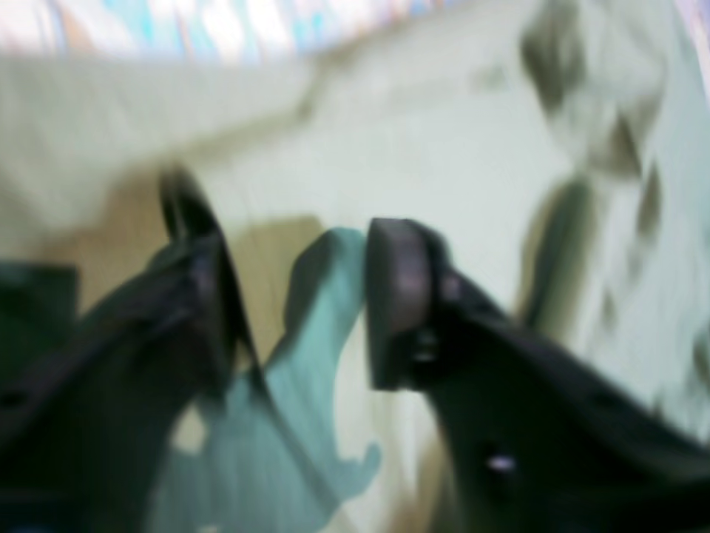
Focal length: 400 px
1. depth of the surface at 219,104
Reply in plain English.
From where the picture was taken, the surface at 219,104 is about 11.3 centimeters away.
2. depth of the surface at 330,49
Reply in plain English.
From where the picture was taken, the surface at 330,49 is about 13.6 centimeters away.
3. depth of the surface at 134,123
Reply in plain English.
From where the picture was taken, the surface at 134,123 is about 9.9 centimeters away.
